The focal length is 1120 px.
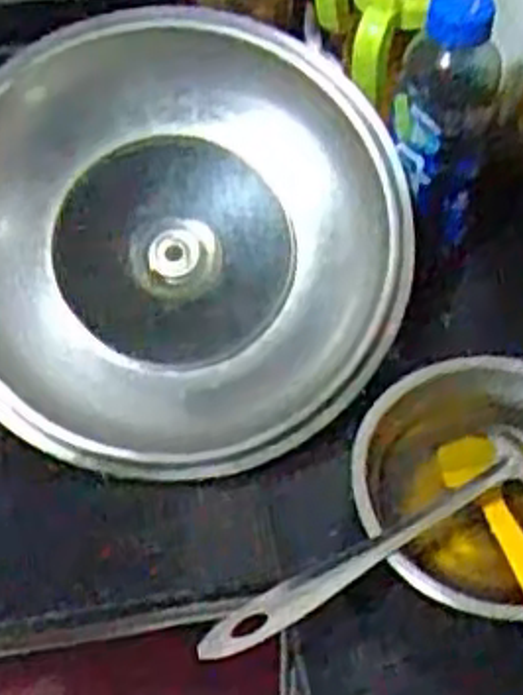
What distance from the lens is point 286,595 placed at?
582 mm

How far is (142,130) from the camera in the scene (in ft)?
2.44

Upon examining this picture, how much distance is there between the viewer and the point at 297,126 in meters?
0.74

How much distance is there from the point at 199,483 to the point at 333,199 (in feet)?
0.67

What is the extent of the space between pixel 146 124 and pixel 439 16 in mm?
205

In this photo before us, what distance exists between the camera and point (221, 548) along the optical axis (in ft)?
2.14

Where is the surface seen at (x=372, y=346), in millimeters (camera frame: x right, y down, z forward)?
(69, -1, 694)

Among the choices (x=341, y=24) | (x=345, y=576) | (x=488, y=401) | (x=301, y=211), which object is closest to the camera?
(x=345, y=576)

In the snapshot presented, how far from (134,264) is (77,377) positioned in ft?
0.29

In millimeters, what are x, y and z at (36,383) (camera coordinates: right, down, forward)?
(-140, 23, 707)

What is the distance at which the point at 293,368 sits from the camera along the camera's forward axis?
0.70 metres

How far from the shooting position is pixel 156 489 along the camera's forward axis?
0.67 metres

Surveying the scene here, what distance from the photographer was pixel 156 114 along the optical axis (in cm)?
73.9

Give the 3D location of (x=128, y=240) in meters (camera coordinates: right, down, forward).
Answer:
(-0.087, -0.071, 0.745)

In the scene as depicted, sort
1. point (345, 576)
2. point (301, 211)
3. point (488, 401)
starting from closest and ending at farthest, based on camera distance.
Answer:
point (345, 576) < point (488, 401) < point (301, 211)

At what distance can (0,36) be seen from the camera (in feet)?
3.04

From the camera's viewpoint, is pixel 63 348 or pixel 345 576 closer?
pixel 345 576

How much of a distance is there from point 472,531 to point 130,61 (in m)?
0.36

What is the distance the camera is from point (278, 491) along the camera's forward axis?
0.67 metres

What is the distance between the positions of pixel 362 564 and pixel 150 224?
0.929 feet

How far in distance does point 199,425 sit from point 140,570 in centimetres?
9.9

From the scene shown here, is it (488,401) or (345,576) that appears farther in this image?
(488,401)
